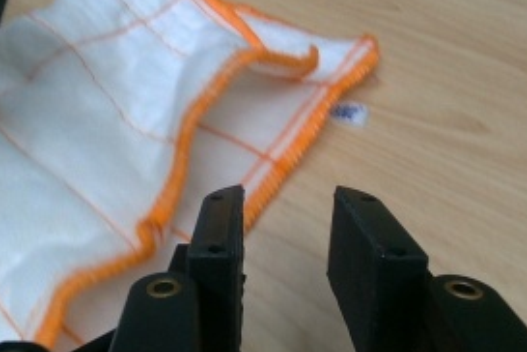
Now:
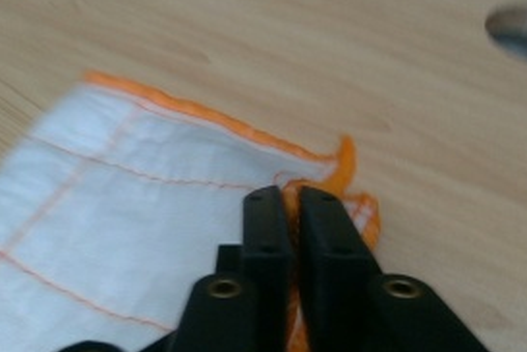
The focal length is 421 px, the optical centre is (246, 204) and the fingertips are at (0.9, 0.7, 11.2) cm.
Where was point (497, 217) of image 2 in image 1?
[483, 68]
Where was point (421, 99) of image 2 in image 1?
out of view
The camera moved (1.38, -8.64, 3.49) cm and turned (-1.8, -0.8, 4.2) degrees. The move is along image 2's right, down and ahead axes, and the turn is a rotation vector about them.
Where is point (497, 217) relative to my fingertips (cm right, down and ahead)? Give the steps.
Match in image 1: (483, 68)
Lens distortion: small
With the camera's turn undone = (483, 68) rotated by (1.8, 0.8, -4.2) degrees = (482, 34)
Parallax in y = 34 - 217 = -183 px
Pixels from centre = 34 - 204 = -170 px
Depth = (focal length * move down - pixels from centre * move ahead) / parallax = (421 * (-8.64) - (-170) * 3.49) / (-183) = (-3637.44 - (-593.3)) / (-183) = -3044.14 / (-183) = 16.6 cm
Right of the camera = (x - centre x) * depth / focal length = (497 - 246) * 16.6 / 421 = 9.9 cm
Down from the camera = (y - centre y) * depth / focal length = (217 - 204) * 16.6 / 421 = 0.5 cm
Offset = (right, down, depth) - fingertips = (9.9, 0.5, 16.6) - (0.9, 0.7, 11.2) = (9.0, -0.2, 5.4) cm
Is that point where the fingertips would close? no
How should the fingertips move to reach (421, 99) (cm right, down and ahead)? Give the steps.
Match in image 1: out of view, so can't triangulate
Depth by eye ≈ 19.9 cm
Right of the camera = (x - centre x) * depth / focal length = (421 - 246) * 19.9 / 421 = 8.3 cm
Down from the camera = (y - centre y) * depth / focal length = (99 - 204) * 19.9 / 421 = -5.0 cm
Offset = (right, down, depth) - fingertips = (8.3, -5.0, 19.9) - (0.9, 0.7, 11.2) = (7.4, -5.7, 8.7) cm
Is that point where the fingertips would close? no
